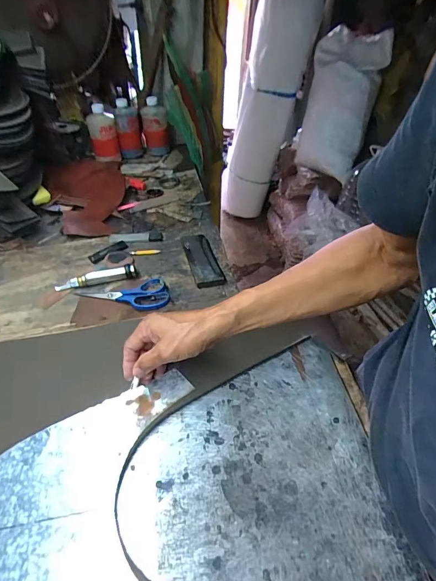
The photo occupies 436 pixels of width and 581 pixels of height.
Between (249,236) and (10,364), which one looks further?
(249,236)

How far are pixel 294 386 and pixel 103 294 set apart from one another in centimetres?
37.2

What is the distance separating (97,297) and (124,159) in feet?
1.858

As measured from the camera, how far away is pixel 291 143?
2.066 meters

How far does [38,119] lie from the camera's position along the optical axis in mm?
806

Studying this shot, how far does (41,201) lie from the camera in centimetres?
82.5

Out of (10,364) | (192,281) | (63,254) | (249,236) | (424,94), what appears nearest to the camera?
(424,94)

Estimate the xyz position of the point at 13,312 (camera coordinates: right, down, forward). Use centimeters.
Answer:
(-36.2, 3.9, 61.3)

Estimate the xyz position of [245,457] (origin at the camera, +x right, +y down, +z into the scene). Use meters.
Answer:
(0.033, 0.200, 0.414)

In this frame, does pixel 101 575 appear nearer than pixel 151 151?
Yes

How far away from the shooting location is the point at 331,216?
5.648 ft

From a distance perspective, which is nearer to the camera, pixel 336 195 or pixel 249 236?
pixel 336 195

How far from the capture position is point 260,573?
0.342 meters

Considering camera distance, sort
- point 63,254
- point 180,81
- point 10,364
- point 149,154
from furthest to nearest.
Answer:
point 149,154 → point 180,81 → point 63,254 → point 10,364

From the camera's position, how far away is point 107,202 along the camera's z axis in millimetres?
859

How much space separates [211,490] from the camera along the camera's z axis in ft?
1.287

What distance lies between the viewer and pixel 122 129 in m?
1.009

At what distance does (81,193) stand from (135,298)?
0.408 metres

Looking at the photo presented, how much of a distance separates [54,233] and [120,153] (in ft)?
1.175

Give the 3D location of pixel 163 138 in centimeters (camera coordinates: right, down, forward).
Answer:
(-16.3, -44.9, 103.8)

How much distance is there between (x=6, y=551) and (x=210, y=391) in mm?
270

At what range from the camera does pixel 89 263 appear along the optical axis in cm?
69.7

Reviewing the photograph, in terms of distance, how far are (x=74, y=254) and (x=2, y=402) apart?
0.318m
